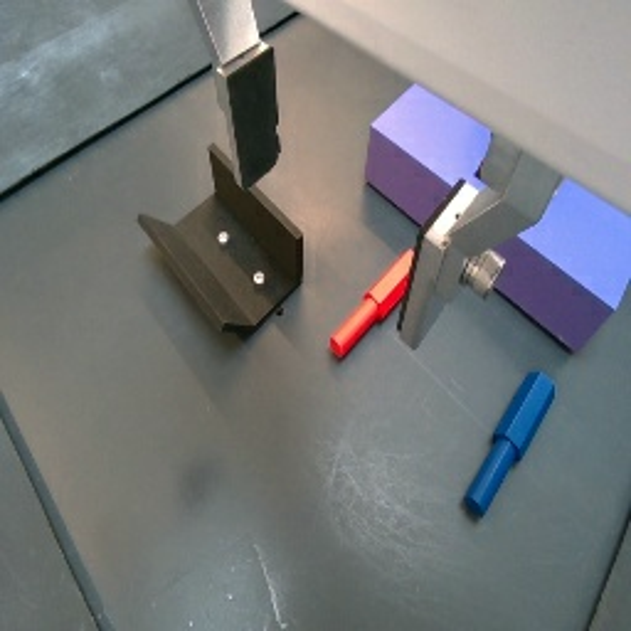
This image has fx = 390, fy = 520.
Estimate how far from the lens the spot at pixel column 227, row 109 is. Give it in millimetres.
156 millimetres

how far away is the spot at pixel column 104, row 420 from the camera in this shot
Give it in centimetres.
29.3 centimetres

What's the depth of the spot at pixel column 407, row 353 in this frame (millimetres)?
323 millimetres

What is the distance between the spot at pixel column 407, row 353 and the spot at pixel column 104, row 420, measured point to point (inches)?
9.6 inches

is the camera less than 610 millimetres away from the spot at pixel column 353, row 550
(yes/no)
yes

